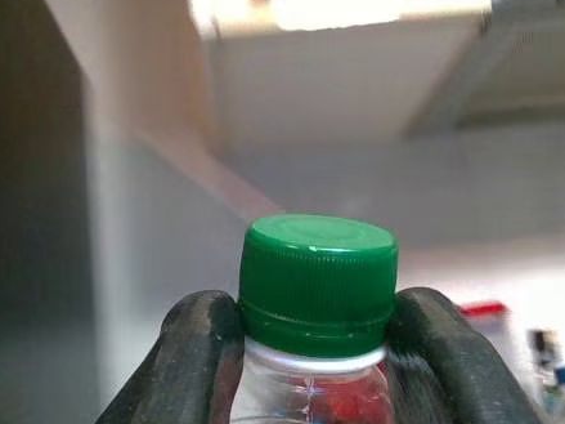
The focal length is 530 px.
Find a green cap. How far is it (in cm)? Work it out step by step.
Location: (318, 275)
Endpoints: (241, 279), (392, 292)
Span in the image = √((392 - 241)² + (292 - 279)²) = 152 px
Actual span ≈ 2.6 cm
Distance = focal length · actual span / span in the image = 530 · 2.6 / 152 = 9.1 cm
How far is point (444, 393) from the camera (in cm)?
6.8
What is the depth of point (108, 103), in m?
0.832
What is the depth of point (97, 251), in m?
0.770
